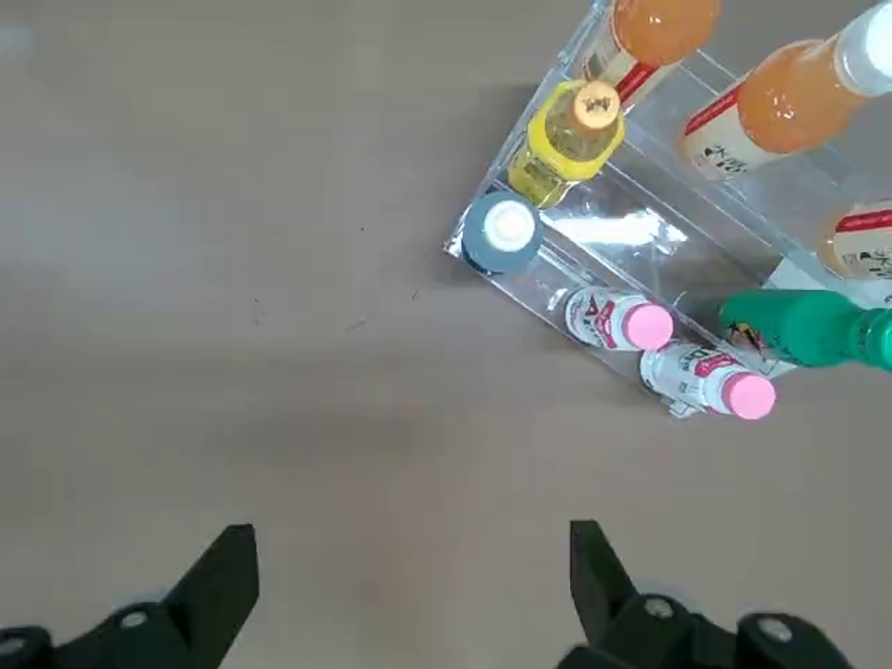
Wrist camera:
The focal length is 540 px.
How is the green bottle positioned relative to the camera? Give its x, y, z in mm, where the axes are x forward, y left, z up.

[423, -287, 7]

